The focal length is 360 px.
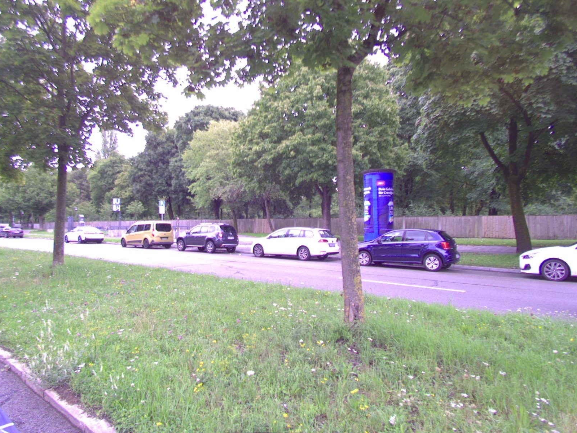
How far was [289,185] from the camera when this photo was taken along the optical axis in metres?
30.0

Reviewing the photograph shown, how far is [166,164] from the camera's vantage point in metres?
61.1

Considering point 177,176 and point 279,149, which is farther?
point 177,176

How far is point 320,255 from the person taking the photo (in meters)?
15.6

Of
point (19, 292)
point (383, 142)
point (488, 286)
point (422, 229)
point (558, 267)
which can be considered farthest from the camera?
point (383, 142)

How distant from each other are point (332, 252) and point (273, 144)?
363 inches

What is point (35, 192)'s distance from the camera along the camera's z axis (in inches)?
2164

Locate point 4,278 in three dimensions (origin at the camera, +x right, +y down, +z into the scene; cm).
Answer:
(-670, 142, 801)

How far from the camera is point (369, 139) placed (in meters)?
21.4

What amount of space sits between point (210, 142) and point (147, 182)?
23.9 metres

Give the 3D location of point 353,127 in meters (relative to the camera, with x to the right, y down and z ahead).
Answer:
(0.68, -0.92, 3.87)

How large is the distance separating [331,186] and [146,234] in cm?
1275

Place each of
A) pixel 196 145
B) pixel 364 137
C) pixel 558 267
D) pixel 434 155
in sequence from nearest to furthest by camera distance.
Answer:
1. pixel 558 267
2. pixel 434 155
3. pixel 364 137
4. pixel 196 145

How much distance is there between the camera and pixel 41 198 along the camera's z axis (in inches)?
2147

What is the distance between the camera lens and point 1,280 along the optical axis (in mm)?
7552

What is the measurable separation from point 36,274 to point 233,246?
12279 mm

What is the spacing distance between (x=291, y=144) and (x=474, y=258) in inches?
428

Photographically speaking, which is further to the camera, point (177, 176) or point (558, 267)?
point (177, 176)

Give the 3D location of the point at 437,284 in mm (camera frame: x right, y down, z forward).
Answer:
(3713, 1649, 9327)

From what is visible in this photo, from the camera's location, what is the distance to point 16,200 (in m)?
54.4

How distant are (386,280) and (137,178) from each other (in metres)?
58.0

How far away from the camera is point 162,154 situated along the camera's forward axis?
59.5 m
